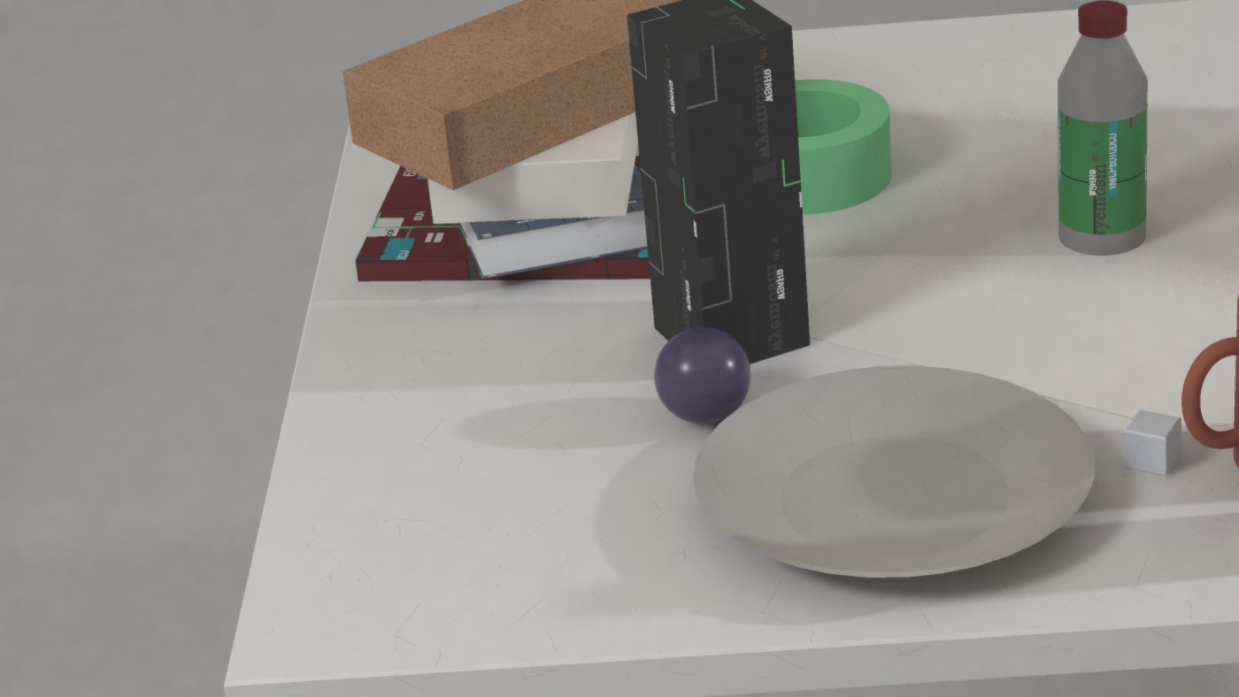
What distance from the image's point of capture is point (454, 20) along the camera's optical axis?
172.43 inches

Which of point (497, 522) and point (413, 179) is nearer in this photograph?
point (497, 522)

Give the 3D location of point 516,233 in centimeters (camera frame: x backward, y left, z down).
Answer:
(-175.9, 6.6, -7.3)

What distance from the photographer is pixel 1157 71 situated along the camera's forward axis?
78.62 inches

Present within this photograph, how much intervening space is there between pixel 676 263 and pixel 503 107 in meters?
0.162

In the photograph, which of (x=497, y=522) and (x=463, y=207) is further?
(x=463, y=207)

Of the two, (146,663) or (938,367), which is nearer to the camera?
(938,367)

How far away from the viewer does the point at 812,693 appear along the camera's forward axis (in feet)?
9.011

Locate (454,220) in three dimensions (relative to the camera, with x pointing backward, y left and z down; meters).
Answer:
(-1.772, 0.106, -0.082)

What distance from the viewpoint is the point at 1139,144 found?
172.7cm

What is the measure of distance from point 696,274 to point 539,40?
0.240m

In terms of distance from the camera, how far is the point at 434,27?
436.1 cm

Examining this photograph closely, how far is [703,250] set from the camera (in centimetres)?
162.1

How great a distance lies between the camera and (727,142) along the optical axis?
5.238 ft

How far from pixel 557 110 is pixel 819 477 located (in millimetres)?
343

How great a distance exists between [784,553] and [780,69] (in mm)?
302

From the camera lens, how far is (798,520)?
4.949ft
